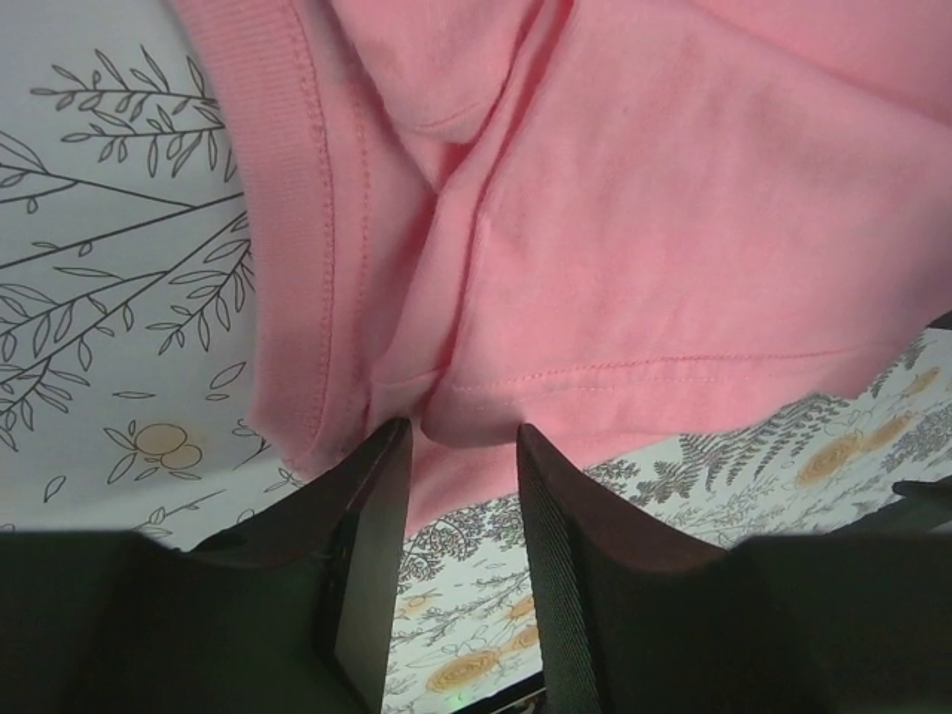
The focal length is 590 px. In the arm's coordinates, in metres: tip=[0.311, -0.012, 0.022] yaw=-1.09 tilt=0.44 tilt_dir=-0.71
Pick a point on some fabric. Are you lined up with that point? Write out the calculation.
Fabric: at (711, 177)
Going straight down, the gripper lands at: (458, 432)
Error right in the picture ≈ 0.062 m
Error up in the picture ≈ 0.058 m
Picture right, in the arm's axes = (cos(yaw), sin(yaw)) = (cos(-1.09), sin(-1.09)) = (0.462, -0.887)
Picture up, in the arm's axes = (-sin(yaw), cos(yaw)) = (0.887, 0.462)
Move = error right × picture right + error up × picture up = 0.062 × (0.462, -0.887) + 0.058 × (0.887, 0.462) = (0.080, -0.028) m
New position = tip + move = (0.311, -0.012) + (0.080, -0.028) = (0.391, -0.040) m
Length of the move = √(0.080² + (-0.028)²) = 0.085 m
Lined up (within 0.02 m)? 0.085 ≥ 0.02, so no
